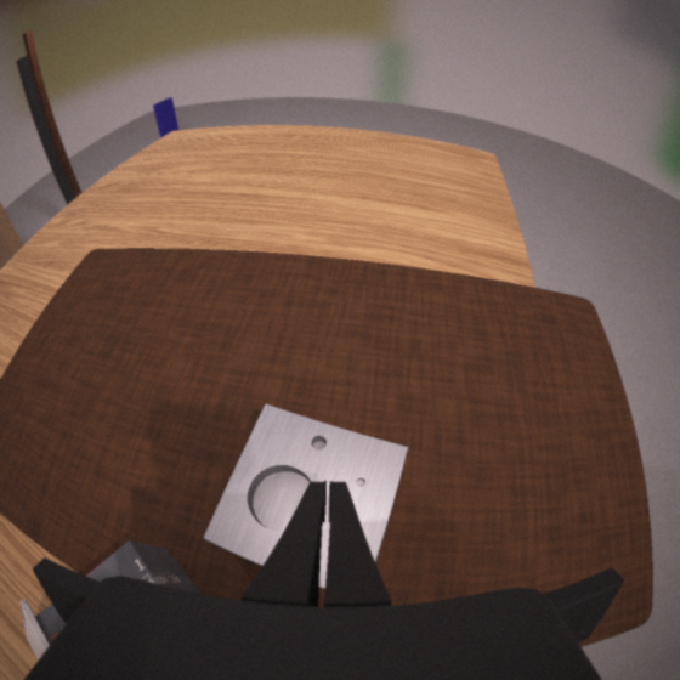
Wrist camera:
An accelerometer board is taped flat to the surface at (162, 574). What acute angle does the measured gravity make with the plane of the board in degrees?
approximately 0 deg

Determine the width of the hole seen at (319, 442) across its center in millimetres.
approximately 8 mm

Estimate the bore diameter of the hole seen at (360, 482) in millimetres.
approximately 4 mm

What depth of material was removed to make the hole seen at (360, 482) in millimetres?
approximately 3 mm

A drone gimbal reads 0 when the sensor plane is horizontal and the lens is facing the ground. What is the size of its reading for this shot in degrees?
approximately 38 deg

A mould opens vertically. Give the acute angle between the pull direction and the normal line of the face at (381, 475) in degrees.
approximately 0 deg

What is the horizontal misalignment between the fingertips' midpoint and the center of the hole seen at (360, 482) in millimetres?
approximately 17 mm

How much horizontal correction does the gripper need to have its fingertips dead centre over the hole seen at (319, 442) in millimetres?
approximately 29 mm

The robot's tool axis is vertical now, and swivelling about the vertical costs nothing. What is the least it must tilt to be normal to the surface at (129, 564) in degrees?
approximately 0 deg

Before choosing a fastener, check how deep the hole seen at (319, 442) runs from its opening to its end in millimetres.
approximately 8 mm

